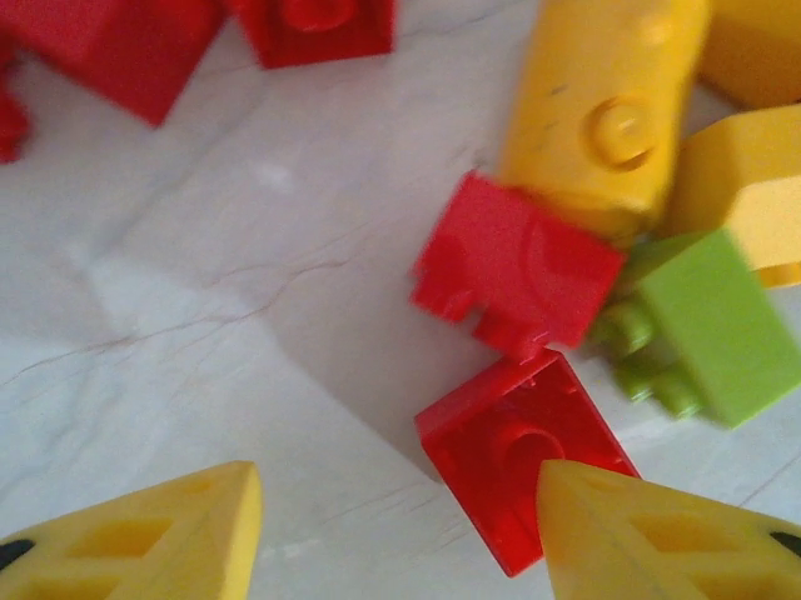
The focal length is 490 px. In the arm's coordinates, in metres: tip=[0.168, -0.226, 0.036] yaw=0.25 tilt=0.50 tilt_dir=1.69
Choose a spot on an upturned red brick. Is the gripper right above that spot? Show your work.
Upturned red brick: pixel (512, 450)
Spot straight below the gripper: (390, 456)
Offset right in the picture ≈ 0.022 m
Offset up in the picture ≈ 0.006 m
Picture right, in the arm's axes = (cos(yaw), sin(yaw)) = (cos(0.25), sin(0.25)) = (0.969, 0.247)
Picture up, in the arm's axes = (-sin(yaw), cos(yaw)) = (-0.247, 0.969)
Move = offset right * picture right + offset up * picture up = 0.022 * (0.969, 0.247) + 0.006 * (-0.247, 0.969) = (0.020, 0.011) m
Target = tip + move = (0.168, -0.226) + (0.020, 0.011) = (0.188, -0.215) m
Distance to move = sqrt(0.020^2 + 0.011^2) = 0.023 m
Lined up (within 0.02 m)? 0.023 >= 0.02, so no
